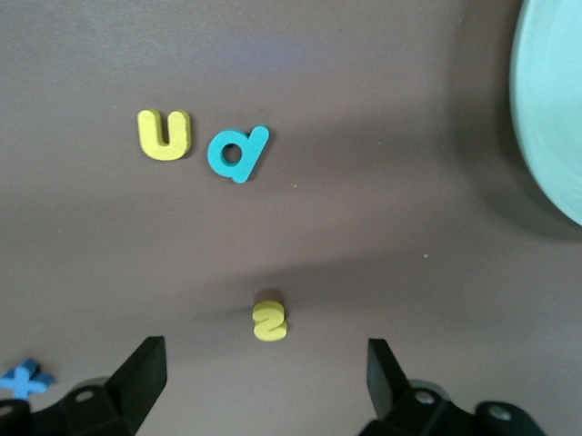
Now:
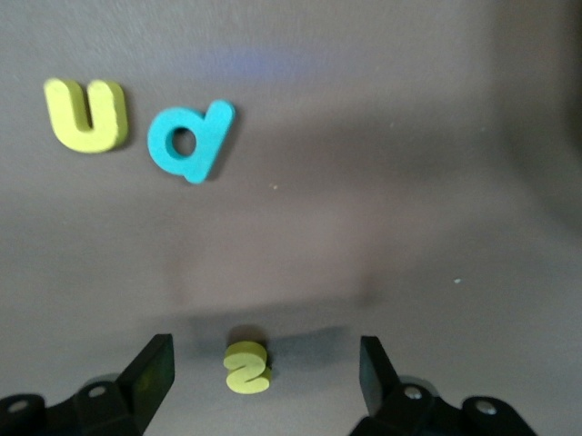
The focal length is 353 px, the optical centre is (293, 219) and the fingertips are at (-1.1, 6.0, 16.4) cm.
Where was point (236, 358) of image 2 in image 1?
[262, 312]
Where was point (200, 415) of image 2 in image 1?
[231, 359]
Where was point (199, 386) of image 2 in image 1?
[231, 335]
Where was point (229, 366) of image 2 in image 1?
[256, 318]
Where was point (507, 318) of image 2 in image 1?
[462, 283]
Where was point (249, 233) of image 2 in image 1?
[275, 219]
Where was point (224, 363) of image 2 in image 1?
[252, 316]
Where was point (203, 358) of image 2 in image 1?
[235, 313]
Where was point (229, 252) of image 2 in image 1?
[260, 233]
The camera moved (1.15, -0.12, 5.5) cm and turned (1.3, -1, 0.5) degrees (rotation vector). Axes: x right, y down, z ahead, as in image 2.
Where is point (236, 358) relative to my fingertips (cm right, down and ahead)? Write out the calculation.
Same point in image 1: (262, 312)
Lens distortion: small
With the camera's turn undone = (262, 312) rotated by (-1.3, 1, -0.5) degrees = (269, 321)
Shift in y = 321 - 358 = -37 px
Pixels from centre = 321 - 219 = 102 px
Depth = (focal length * move down - pixels from centre * move ahead) / shift = (353 * (-0.12) - 102 * 5.5) / (-37) = (-42.36 - 561) / (-37) = -603.36 / (-37) = 16.3 cm
Right of the camera = (x - centre x) * depth / focal length = (236 - 293) * 16.3 / 353 = -2.6 cm
Down from the camera = (y - centre y) * depth / focal length = (358 - 219) * 16.3 / 353 = 6.4 cm
From the fingertips = (right, down, depth) - fingertips = (-2.6, 6.4, 16.3) - (-1.1, 6.0, 16.4) = (-1.5, 0.4, -0.1) cm
Would closing now pinch that exact spot? yes
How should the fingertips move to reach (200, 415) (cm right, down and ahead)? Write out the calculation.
Same point in image 1: (231, 359)
Lens distortion: small
With the camera's turn undone = (231, 359) rotated by (-1.3, 1, -0.5) degrees = (238, 368)
Shift in y = 368 - 415 = -47 px
Pixels from centre = 368 - 219 = 149 px
Depth = (focal length * move down - pixels from centre * move ahead) / shift = (353 * (-0.12) - 149 * 5.5) / (-47) = (-42.36 - 819.5) / (-47) = -861.86 / (-47) = 18.3 cm
Right of the camera ≈ -4.9 cm
Down from the camera ≈ 10.3 cm
From the fingertips = (right, down, depth) - fingertips = (-4.9, 10.3, 18.3) - (-1.1, 6.0, 16.4) = (-3.8, 4.3, 1.9) cm
Would closing now pinch that exact spot? no
